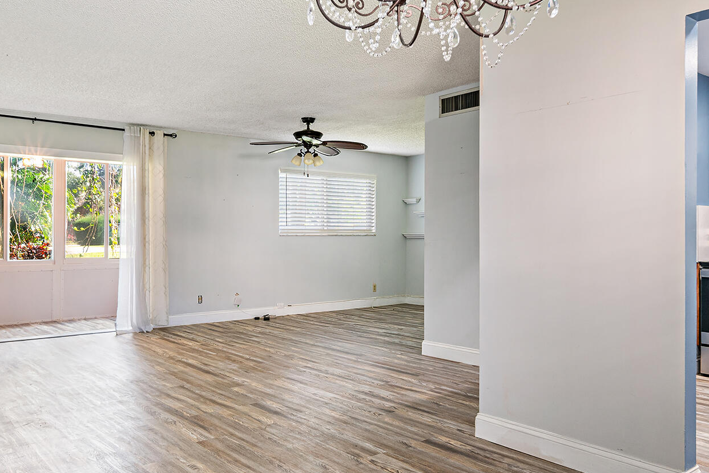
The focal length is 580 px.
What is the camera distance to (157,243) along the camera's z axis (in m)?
6.96

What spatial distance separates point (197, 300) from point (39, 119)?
288 cm

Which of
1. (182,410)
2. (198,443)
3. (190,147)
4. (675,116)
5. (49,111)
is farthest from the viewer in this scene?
(190,147)

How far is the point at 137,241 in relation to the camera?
22.2 feet

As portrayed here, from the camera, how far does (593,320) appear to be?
2898 millimetres

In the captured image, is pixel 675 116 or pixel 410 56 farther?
pixel 410 56

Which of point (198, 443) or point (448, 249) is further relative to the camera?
point (448, 249)

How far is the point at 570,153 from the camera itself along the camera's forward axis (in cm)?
299

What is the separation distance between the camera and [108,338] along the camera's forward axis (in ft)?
21.3

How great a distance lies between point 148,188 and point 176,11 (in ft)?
12.6

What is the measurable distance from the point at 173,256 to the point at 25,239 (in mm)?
2320

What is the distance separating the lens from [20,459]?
2.97m

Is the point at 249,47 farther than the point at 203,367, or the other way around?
the point at 203,367

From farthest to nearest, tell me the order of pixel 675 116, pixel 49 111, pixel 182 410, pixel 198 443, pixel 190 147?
pixel 190 147, pixel 49 111, pixel 182 410, pixel 198 443, pixel 675 116

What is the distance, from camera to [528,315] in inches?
125

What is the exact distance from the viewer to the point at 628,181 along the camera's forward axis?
9.12 ft

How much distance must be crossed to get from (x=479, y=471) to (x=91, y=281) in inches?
278

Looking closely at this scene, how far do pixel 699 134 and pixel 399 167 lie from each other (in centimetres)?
531

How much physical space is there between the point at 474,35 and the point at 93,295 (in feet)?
22.2

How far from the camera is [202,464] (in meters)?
2.93

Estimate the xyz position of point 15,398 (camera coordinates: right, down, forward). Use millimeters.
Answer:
(-2460, 1170, 4098)

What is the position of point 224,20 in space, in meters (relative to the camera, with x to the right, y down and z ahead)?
(-0.82, -1.36, 3.59)

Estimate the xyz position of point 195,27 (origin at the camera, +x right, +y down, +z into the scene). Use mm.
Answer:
(-1037, -1360, 3698)
